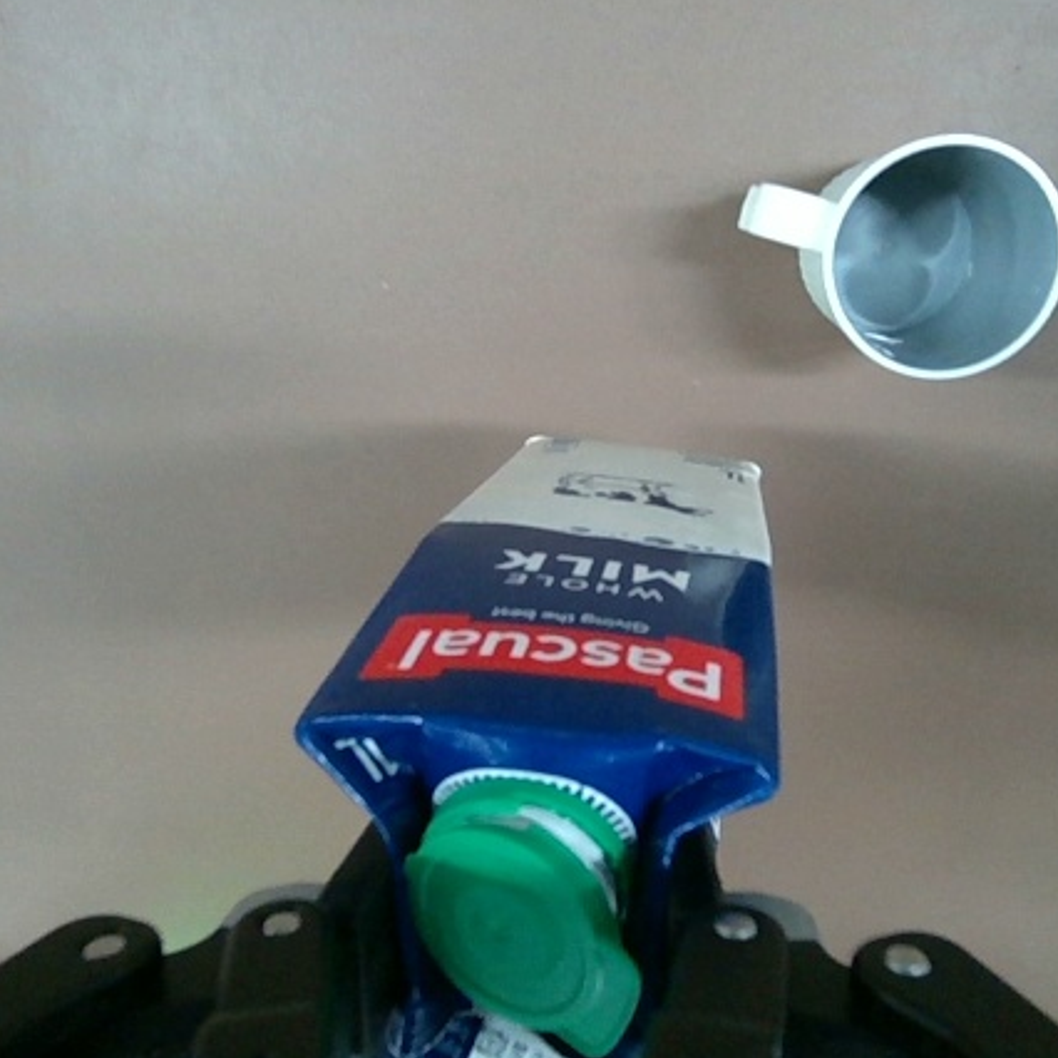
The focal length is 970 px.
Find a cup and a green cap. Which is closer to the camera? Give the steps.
Cup: at (932, 247), depth ≈ 41.6 cm
Green cap: at (520, 865), depth ≈ 12.3 cm
Comparison: 12.3 < 41.6
Closer: green cap
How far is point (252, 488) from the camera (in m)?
0.476
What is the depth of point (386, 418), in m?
0.460
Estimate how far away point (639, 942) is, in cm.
13.3
